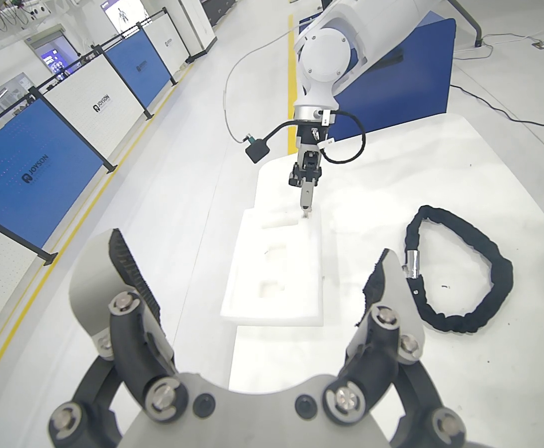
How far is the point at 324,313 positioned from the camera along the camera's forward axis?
1.440ft

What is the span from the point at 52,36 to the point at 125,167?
160.52 inches

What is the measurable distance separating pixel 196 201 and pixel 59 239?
1755mm

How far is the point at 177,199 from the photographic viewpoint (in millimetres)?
2071

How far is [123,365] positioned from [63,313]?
2279 mm

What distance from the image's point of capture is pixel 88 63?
10.014 ft

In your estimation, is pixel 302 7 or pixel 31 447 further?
pixel 302 7

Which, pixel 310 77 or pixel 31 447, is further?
pixel 31 447

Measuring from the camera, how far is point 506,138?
1341 mm

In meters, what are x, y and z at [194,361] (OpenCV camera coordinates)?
(-0.376, 0.666, 1.090)

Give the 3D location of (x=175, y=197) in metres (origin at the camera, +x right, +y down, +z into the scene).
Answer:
(-0.862, -0.240, 2.105)

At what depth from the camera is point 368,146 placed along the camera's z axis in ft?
2.350

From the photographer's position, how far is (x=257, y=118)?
8.242ft

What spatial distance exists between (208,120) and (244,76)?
3.579ft

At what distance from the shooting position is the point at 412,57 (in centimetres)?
65.8

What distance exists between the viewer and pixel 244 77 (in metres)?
3.495

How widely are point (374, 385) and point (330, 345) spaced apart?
0.379 m

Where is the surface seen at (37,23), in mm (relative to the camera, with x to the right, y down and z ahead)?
(-4505, -3920, 4042)

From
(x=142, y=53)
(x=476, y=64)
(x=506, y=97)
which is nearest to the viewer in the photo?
(x=506, y=97)

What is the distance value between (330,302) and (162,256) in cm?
149.7

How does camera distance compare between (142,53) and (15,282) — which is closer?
(15,282)

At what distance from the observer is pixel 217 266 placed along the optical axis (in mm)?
1421

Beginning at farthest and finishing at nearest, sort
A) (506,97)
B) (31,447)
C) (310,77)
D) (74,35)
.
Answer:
(74,35) > (506,97) > (31,447) > (310,77)
